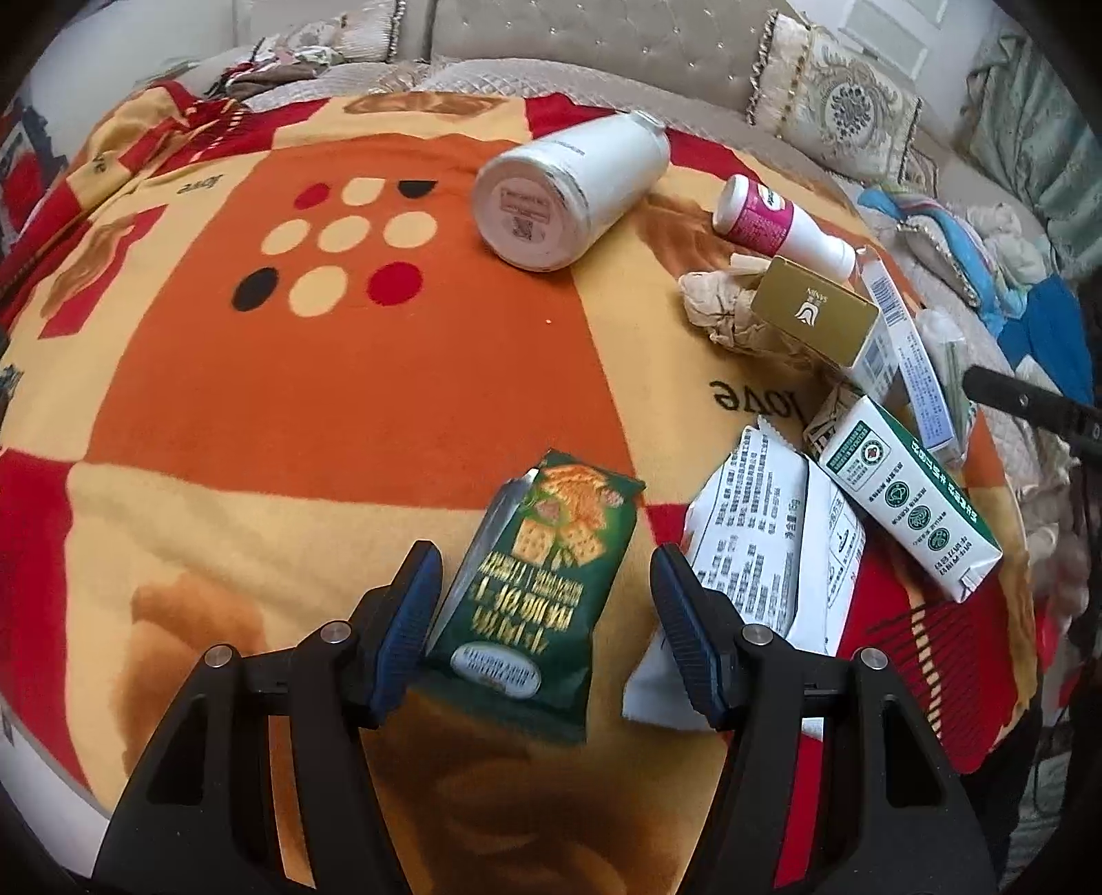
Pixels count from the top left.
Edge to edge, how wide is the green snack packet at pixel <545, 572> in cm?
4.1 cm
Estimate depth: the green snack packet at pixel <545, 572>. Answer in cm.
11.1 cm
